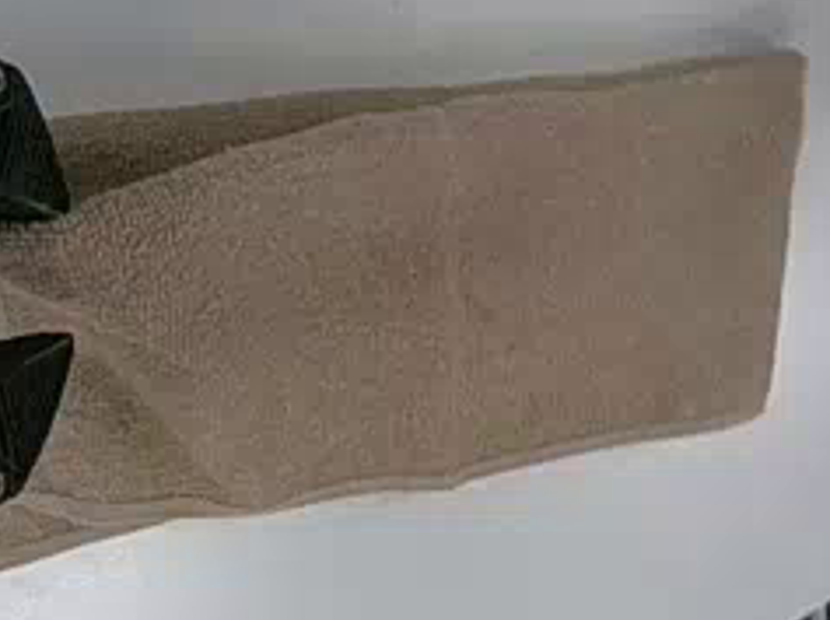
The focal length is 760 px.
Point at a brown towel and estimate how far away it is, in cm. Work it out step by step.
Pixel: (425, 288)
Edge pixels: (275, 101), (360, 487)
Size in the image = sqrt((360 - 275)**2 + (487 - 101)**2) = 395 px
True size ~ 16.1 cm
Depth = focal length * true size / size in the image = 760 * 16.1 / 395 = 31.0 cm
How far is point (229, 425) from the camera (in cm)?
28.4
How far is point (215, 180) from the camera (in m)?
0.24
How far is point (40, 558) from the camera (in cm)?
29.4
